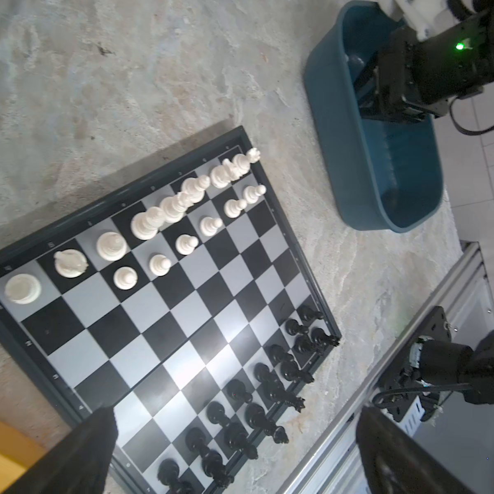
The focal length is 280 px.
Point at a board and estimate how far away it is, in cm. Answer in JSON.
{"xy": [144, 350], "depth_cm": 21.7}
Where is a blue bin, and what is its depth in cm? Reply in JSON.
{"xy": [380, 157], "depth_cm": 42.5}
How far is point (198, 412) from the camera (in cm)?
23.8
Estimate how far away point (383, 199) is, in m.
0.42
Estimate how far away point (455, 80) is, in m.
0.26
